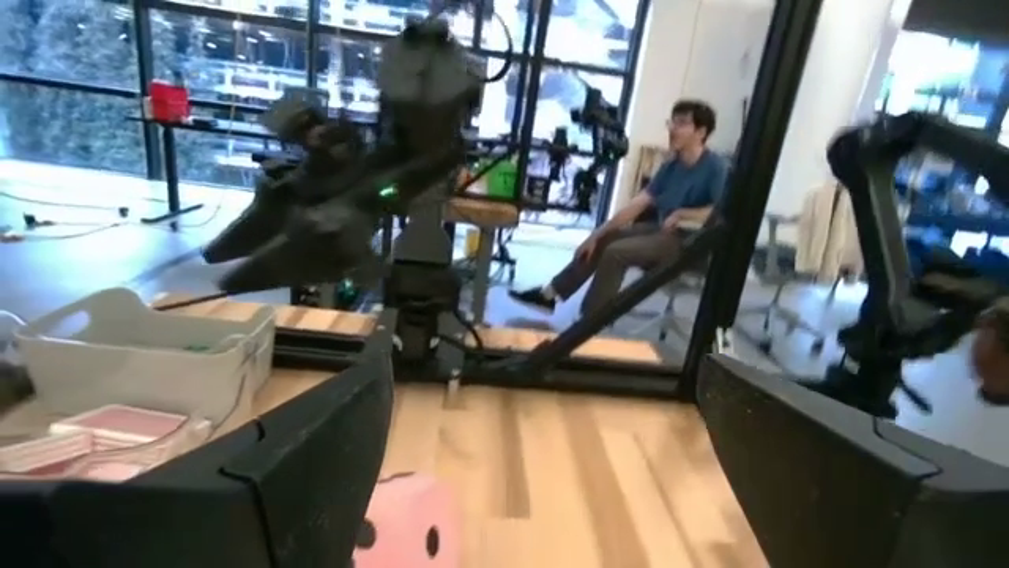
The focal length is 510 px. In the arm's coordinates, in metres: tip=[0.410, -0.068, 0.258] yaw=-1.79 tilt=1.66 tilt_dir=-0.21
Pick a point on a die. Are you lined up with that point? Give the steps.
Die: pixel (407, 535)
Spot straight below the gripper: below the image
Error right in the image ≈ -0.047 m
Error up in the image ≈ 0.143 m
Image right, in the arm's axes = (cos(yaw), sin(yaw)) = (cos(-1.79), sin(-1.79)) = (-0.217, -0.976)
Image up, in the arm's axes = (-sin(yaw), cos(yaw)) = (0.976, -0.217)
Move = error right * image right + error up * image up = -0.047 * (-0.217, -0.976) + 0.143 * (0.976, -0.217) = (0.150, 0.015) m
Target = tip + move = (0.410, -0.068) + (0.150, 0.015) = (0.560, -0.053) m
Distance to move = sqrt(0.150^2 + 0.015^2) = 0.151 m
Lined up (within 0.02 m)? 0.151 >= 0.02, so no
